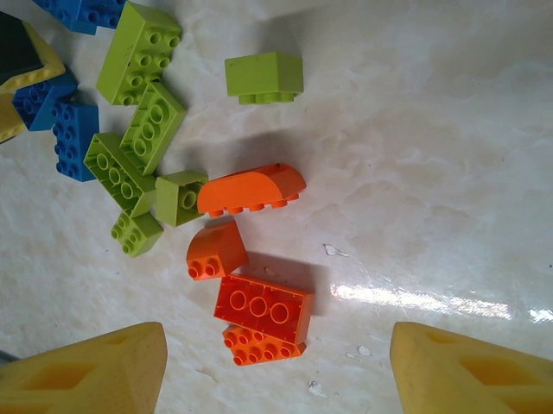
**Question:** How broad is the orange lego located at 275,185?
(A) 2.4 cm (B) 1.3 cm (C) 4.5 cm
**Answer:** A

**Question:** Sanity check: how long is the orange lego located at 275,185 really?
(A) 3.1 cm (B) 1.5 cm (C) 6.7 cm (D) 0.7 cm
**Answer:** C

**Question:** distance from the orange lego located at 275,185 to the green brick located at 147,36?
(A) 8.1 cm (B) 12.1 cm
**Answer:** B

